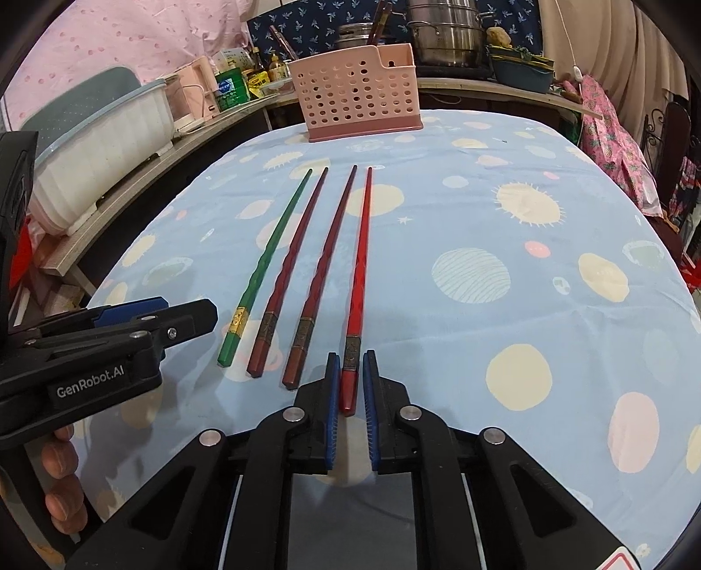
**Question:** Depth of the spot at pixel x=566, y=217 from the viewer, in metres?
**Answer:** about 0.170 m

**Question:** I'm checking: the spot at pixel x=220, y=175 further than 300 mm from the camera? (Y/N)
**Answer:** Y

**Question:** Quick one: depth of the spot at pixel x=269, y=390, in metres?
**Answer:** about 0.129 m

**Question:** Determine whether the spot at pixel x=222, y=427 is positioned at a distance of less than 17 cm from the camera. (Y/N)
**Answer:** Y

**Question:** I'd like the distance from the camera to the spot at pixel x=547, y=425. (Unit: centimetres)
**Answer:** about 8.8 cm

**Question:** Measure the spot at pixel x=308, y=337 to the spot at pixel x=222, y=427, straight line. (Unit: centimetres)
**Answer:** about 7.0 cm

